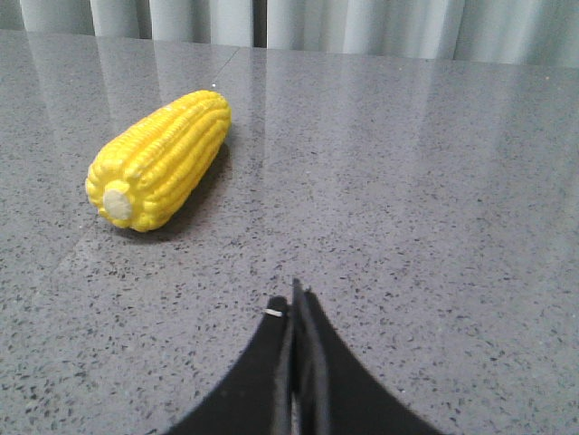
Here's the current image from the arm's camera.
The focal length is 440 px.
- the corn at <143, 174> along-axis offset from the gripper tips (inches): 4.6
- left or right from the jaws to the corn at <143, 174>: left
